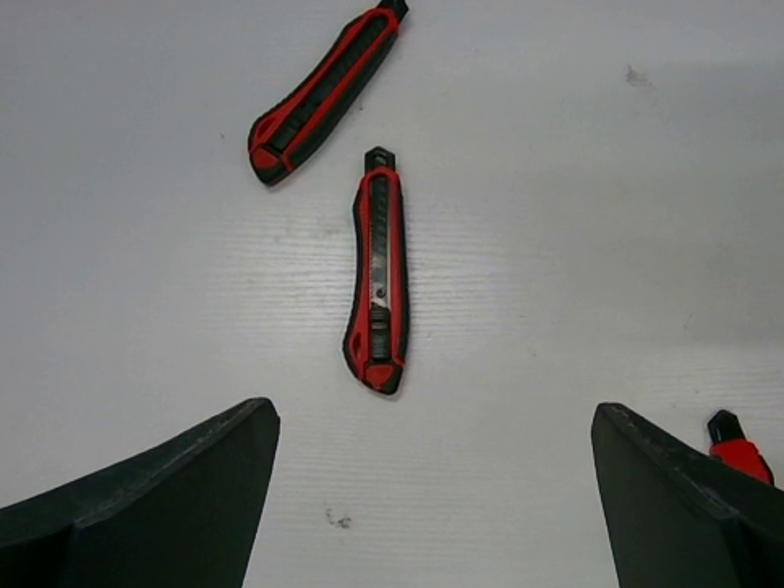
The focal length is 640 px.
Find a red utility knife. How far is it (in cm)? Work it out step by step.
Location: (289, 133)
Edges: (253, 169), (407, 6)
Size in the image = sqrt((407 - 253)^2 + (169 - 6)^2) = 224 px
True size: about 15.5 cm
Distance from the camera = focal length * true size / size in the image = 640 * 15.5 / 224 = 44.3 cm
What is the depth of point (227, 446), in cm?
11.9
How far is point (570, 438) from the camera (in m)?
0.39
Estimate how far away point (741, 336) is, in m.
0.41
